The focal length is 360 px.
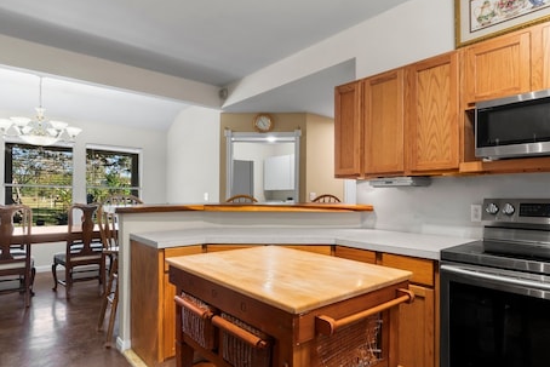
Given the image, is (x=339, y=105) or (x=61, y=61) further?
(x=61, y=61)

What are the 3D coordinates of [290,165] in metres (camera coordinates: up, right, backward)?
(0.27, 0.27, -5.77)

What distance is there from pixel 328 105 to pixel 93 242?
3642 millimetres

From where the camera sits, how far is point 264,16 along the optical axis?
3.18 meters

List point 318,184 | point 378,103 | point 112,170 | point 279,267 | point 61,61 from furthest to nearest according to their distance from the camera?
point 112,170, point 318,184, point 61,61, point 378,103, point 279,267

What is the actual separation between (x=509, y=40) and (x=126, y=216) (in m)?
2.70

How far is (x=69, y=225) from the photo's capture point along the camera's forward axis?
4559 mm

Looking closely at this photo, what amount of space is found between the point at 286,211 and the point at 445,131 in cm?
136

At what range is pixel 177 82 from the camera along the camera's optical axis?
189 inches

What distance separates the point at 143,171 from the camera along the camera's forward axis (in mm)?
6836

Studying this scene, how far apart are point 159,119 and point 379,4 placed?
4.72 metres

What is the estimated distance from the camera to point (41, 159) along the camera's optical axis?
6024 mm

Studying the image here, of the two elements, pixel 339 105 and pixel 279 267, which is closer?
pixel 279 267

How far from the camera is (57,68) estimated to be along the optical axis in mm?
4004

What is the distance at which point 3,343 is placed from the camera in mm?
2986

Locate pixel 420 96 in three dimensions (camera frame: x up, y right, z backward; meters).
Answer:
(0.56, 0.95, -2.29)

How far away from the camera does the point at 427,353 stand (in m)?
1.83

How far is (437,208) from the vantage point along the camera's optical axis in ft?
8.06

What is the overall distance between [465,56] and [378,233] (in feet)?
4.25

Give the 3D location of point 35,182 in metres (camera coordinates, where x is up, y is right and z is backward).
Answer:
(-0.01, -3.55, -5.96)

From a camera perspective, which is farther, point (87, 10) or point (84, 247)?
point (84, 247)

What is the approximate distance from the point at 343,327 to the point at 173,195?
6054 mm

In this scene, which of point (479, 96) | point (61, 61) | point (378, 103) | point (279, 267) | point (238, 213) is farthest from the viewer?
point (61, 61)
